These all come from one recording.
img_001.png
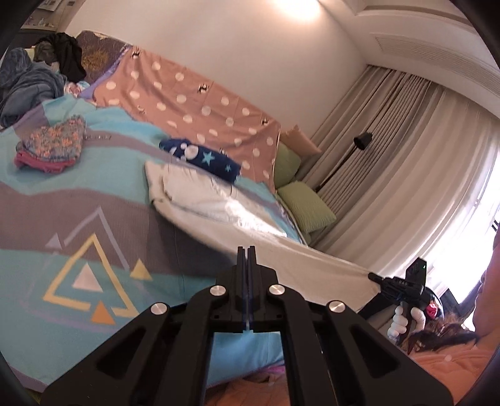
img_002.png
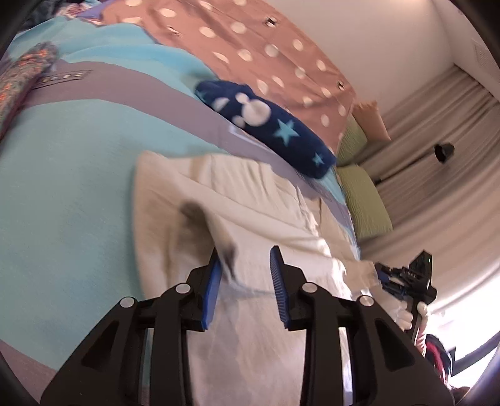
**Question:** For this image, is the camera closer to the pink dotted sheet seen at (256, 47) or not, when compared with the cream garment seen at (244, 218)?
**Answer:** No

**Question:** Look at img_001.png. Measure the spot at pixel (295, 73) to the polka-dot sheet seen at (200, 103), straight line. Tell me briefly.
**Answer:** Close to 1.0m.

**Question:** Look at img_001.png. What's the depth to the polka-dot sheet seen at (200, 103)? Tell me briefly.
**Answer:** Its depth is about 1.2m.

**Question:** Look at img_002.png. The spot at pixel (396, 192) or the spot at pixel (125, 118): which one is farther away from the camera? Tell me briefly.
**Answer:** The spot at pixel (396, 192) is the more distant one.

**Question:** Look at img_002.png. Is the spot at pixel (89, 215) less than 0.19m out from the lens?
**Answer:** Yes

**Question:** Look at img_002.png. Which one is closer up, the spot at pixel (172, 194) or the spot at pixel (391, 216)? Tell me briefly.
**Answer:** The spot at pixel (172, 194) is nearer the lens.

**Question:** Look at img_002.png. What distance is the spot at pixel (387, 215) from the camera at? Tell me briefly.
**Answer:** I'd say 1.0m.

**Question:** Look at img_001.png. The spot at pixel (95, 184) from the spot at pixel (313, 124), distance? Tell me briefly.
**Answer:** It comes to 2.0m.

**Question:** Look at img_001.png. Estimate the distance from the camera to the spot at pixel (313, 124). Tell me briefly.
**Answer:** Approximately 1.8m.

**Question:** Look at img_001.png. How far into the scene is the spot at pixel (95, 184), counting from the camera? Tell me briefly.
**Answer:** Estimated at 0.3m.

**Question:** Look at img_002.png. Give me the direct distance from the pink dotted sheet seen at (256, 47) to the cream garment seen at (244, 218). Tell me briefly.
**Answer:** 0.9m

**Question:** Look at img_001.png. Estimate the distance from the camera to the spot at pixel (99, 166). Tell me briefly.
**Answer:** 0.4m or so.

